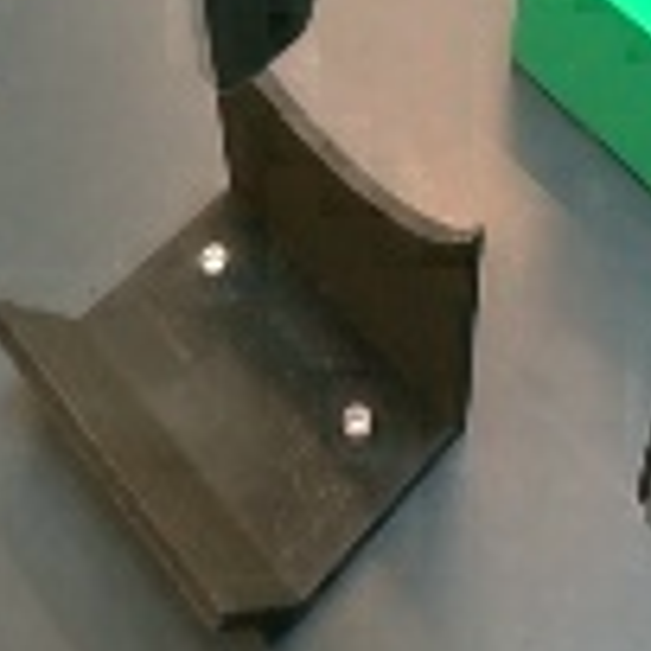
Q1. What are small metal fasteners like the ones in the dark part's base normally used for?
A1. They are used to hold parts firmly together.

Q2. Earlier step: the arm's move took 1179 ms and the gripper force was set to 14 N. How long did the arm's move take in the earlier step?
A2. The arm's move took 1179 ms.

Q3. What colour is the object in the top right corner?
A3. Bright green

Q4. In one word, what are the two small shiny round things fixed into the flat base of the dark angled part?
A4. Screws

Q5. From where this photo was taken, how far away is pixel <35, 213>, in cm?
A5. approximately 40.0 cm

